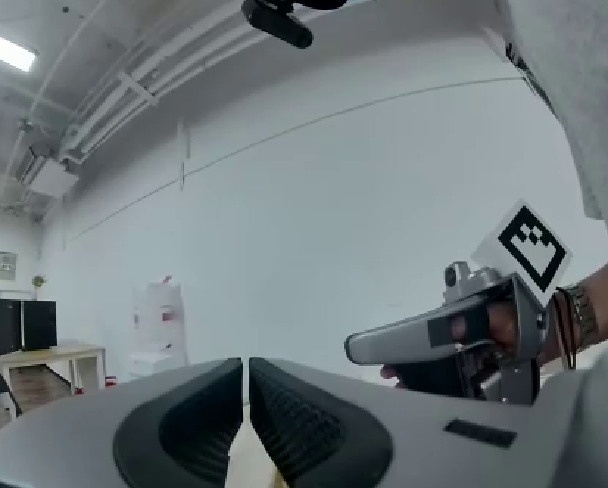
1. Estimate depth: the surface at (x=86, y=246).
The z-distance from the camera to the surface at (x=86, y=246) is 1.85 m.
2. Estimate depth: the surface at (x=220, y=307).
The z-distance from the camera to the surface at (x=220, y=307) is 1.27 m.
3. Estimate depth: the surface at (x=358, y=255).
The z-distance from the camera to the surface at (x=358, y=255) is 1.13 m.
